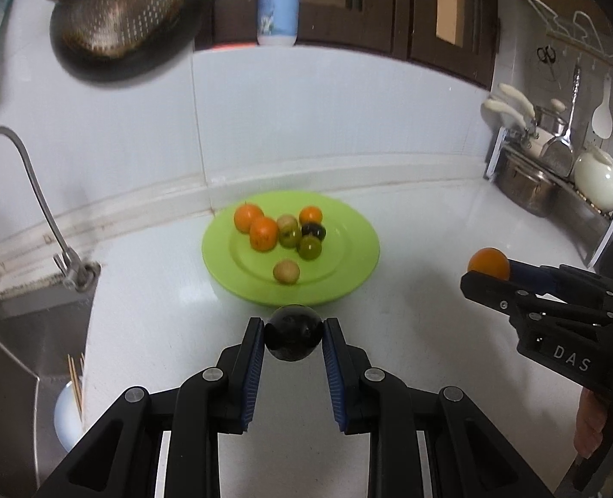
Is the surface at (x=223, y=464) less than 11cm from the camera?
no
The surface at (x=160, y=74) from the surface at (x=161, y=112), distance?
I'd say 5.6cm.
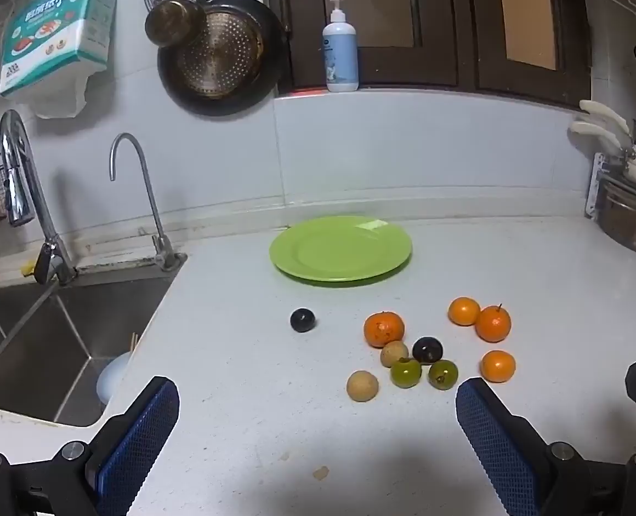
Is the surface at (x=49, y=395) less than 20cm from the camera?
no
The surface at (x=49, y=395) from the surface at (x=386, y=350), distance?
I'd say 66.7cm.
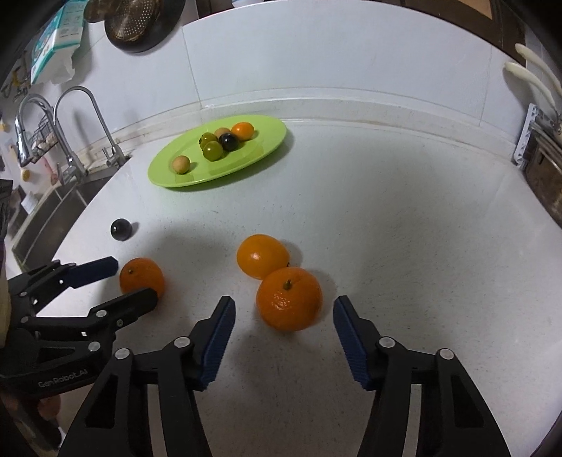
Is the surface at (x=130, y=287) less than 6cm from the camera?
no
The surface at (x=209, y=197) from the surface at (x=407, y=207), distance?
I'd say 21.4cm.
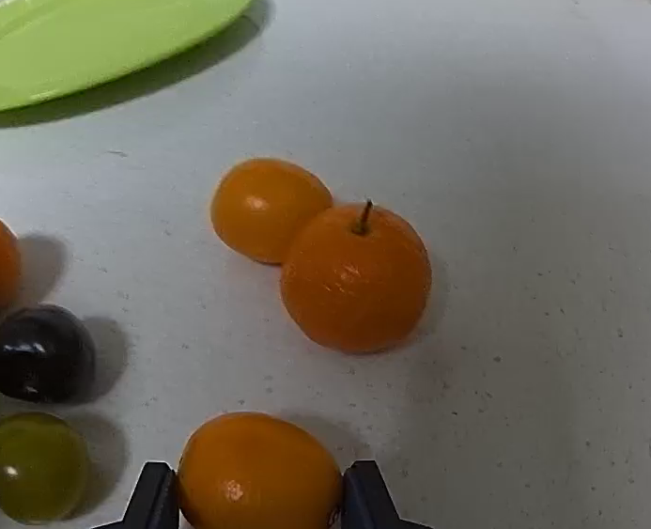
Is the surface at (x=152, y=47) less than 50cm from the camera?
yes
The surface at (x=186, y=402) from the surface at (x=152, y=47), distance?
I'd say 21.5cm.
